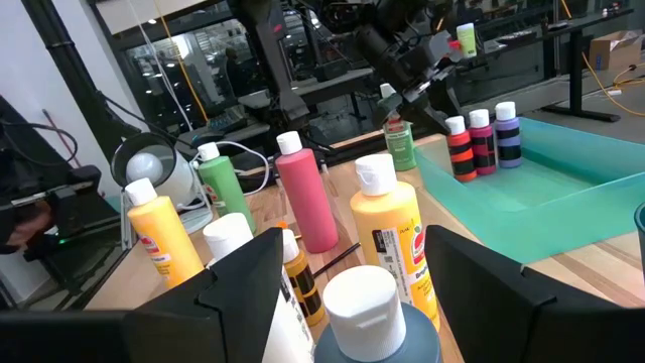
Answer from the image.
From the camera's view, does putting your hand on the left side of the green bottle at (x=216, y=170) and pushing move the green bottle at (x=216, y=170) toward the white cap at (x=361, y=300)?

yes

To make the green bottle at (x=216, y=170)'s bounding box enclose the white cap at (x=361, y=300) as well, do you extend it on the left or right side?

right

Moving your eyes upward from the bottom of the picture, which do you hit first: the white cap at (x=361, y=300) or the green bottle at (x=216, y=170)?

the white cap

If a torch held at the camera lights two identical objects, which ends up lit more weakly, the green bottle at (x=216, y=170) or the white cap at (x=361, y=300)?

the green bottle

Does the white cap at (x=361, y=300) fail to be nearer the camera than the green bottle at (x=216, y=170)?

no

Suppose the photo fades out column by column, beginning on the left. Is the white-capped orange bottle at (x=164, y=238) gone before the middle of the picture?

yes

